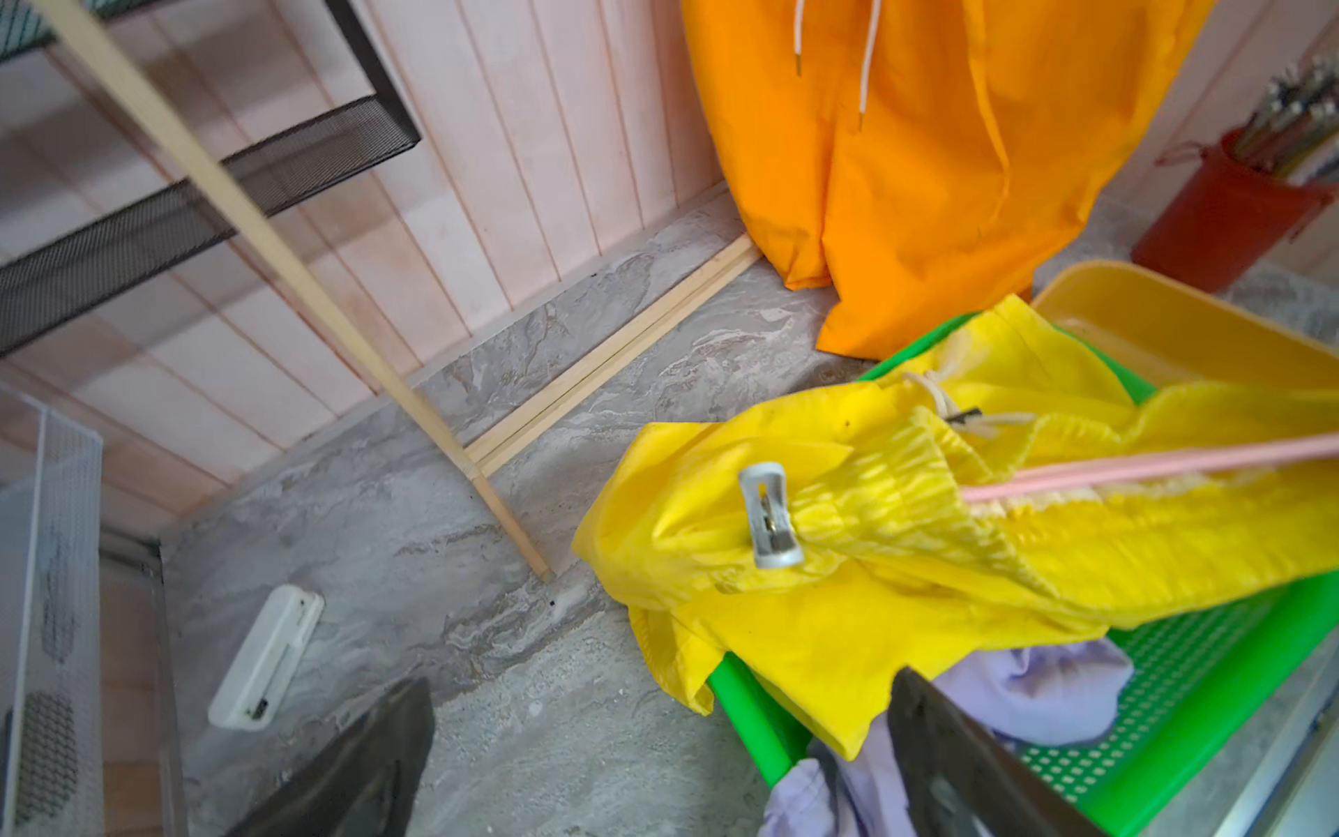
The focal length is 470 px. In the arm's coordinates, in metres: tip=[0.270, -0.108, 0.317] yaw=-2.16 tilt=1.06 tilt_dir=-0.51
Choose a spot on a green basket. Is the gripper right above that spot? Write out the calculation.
Green basket: at (1201, 672)
Going straight down, the gripper lands at: (716, 742)
Error right in the image ≈ 0.278 m
Error up in the image ≈ 0.027 m
Image right, in the arm's axes = (cos(yaw), sin(yaw)) = (cos(-2.16), sin(-2.16)) = (-0.556, -0.831)
Image up, in the arm's axes = (-sin(yaw), cos(yaw)) = (0.831, -0.556)
Move = error right × image right + error up × image up = 0.278 × (-0.556, -0.831) + 0.027 × (0.831, -0.556) = (-0.132, -0.246) m
Target = tip + move = (0.270, -0.108) + (-0.132, -0.246) = (0.138, -0.354) m
Distance to move = √((-0.132)² + (-0.246)²) = 0.279 m
Lined up (within 0.02 m)? 0.279 ≥ 0.02, so no
